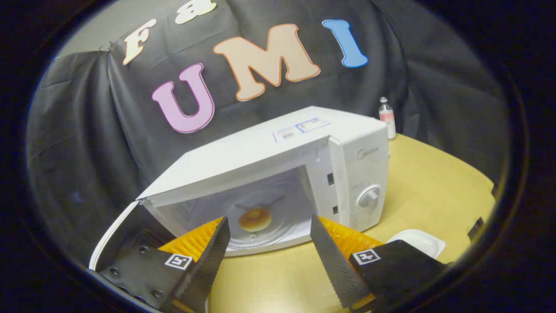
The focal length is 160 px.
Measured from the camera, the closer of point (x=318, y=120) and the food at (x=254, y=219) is point (x=318, y=120).
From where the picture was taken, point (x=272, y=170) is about 0.210m away.
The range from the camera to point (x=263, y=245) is 0.278m.
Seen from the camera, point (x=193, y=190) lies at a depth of 0.207m.
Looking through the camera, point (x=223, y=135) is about 0.625m away.
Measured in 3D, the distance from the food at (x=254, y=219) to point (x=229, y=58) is 0.618m.
